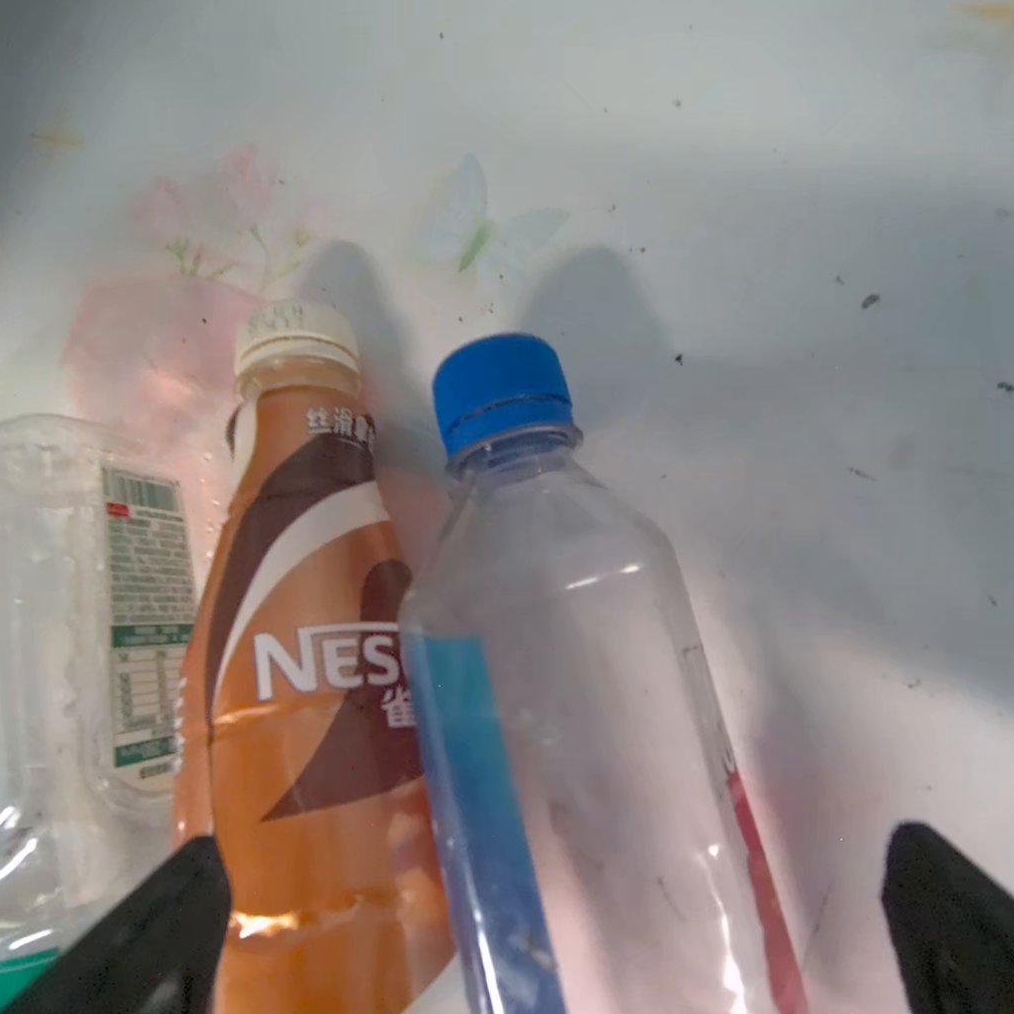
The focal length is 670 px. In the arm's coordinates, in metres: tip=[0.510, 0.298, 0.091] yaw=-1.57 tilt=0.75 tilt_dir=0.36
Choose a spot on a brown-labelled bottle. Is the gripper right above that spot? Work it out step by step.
Brown-labelled bottle: pixel (300, 684)
Going straight down, the gripper lands at: (636, 775)
Offset right in the image ≈ -0.056 m
Offset up in the image ≈ 0.022 m
Image right, in the arm's axes = (cos(yaw), sin(yaw)) = (cos(-1.57), sin(-1.57)) = (0.001, -1.000)
Image up, in the arm's axes = (-sin(yaw), cos(yaw)) = (1.000, 0.001)
Move = offset right × image right + offset up × image up = -0.056 × (0.001, -1.000) + 0.022 × (1.000, 0.001) = (0.022, 0.056) m
Goal = tip + move = (0.510, 0.298) + (0.022, 0.056) = (0.532, 0.354) m
Length of the move = √(0.022² + 0.056²) = 0.060 m
Lined up (within 0.02 m)? 0.060 ≥ 0.02, so no
